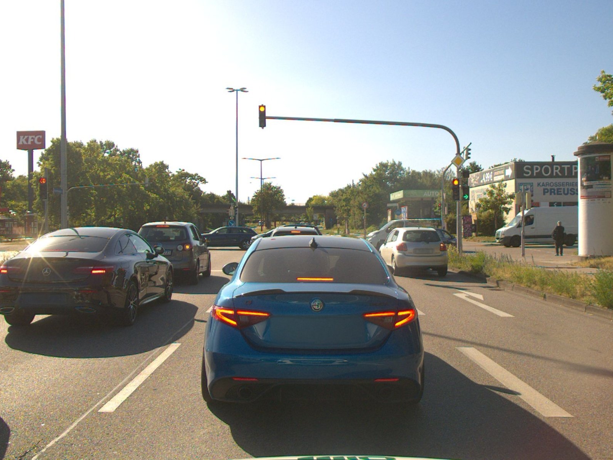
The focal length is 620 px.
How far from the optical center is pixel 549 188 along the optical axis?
55361 millimetres

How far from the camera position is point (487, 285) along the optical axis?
55.3ft

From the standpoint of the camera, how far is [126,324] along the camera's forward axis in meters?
9.26

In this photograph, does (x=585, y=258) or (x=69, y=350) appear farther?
(x=585, y=258)

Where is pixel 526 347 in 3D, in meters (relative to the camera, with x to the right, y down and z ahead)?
(2.89, 1.47, 8.11)

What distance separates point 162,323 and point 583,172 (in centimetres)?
1832

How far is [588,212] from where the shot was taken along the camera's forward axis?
74.0 ft

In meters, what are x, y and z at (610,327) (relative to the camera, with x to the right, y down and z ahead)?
(4.86, 1.49, 9.84)

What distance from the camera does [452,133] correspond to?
24766mm

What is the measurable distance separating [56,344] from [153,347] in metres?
1.39

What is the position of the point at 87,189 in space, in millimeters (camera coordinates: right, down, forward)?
(-25068, -4461, 71066)

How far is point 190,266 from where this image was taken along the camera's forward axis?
620 inches

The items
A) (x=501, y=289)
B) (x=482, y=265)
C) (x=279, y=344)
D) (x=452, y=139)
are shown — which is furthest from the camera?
(x=452, y=139)

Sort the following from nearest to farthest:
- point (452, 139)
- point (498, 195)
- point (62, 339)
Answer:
point (62, 339), point (452, 139), point (498, 195)

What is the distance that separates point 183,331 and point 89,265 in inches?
62.3

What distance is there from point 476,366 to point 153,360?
3605 mm

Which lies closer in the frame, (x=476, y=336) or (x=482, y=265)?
(x=476, y=336)

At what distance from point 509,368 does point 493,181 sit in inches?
2249

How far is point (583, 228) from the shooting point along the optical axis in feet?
74.8

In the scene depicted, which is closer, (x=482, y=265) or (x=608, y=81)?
(x=482, y=265)

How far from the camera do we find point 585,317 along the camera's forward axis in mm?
10947

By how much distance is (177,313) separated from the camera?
1075 cm

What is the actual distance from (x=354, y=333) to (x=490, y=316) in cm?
717
